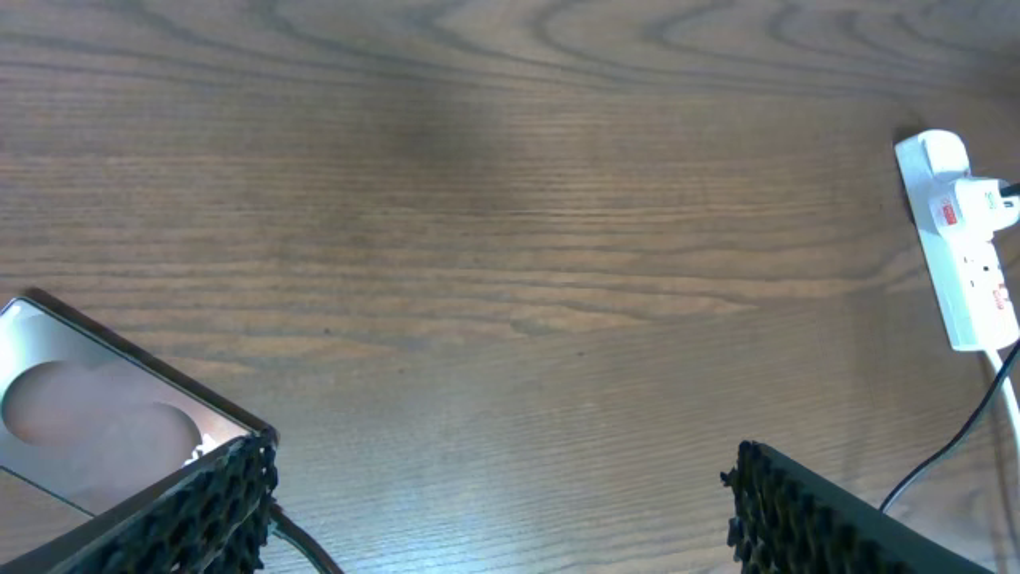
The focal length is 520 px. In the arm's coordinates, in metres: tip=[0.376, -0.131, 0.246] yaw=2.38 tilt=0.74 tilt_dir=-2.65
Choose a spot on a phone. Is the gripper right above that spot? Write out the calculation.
Phone: pixel (112, 421)
Where the gripper would land: (401, 426)
Gap right in the image ≈ -0.159 m
Gap up in the image ≈ 0.002 m
Image right, in the arm's axes = (cos(yaw), sin(yaw)) = (cos(2.38), sin(2.38)) = (-0.724, 0.690)
Image up, in the arm's axes = (-sin(yaw), cos(yaw)) = (-0.690, -0.724)
Move = gap right * image right + gap up * image up = -0.159 * (-0.724, 0.690) + 0.002 * (-0.690, -0.724) = (0.114, -0.111) m
New position = tip + move = (0.376, -0.131) + (0.114, -0.111) = (0.490, -0.242) m
Distance to move = sqrt(0.114^2 + (-0.111)^2) = 0.159 m
Lined up (within 0.02 m)? 0.159 >= 0.02, so no
